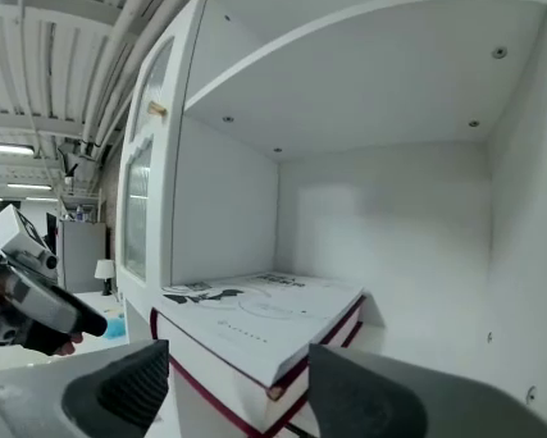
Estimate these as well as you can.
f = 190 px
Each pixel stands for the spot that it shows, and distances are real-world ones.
Judging from the image, how far is point (379, 304) from point (186, 322)?

Approximately 296mm.

What's the depth of point (264, 191) in this frame?

Approximately 384mm.

what depth is point (205, 346) at

Approximately 120mm.

Point (379, 304) or point (191, 273): which one is farther away from the camera?

Point (379, 304).

How distant is point (218, 213) from point (191, 273)?

Approximately 101mm.

Kindly provide the distance between point (205, 346) and point (264, 191).

Approximately 305mm.

Between point (186, 322) and point (390, 176), which is further from where the shot was taken?

Point (390, 176).

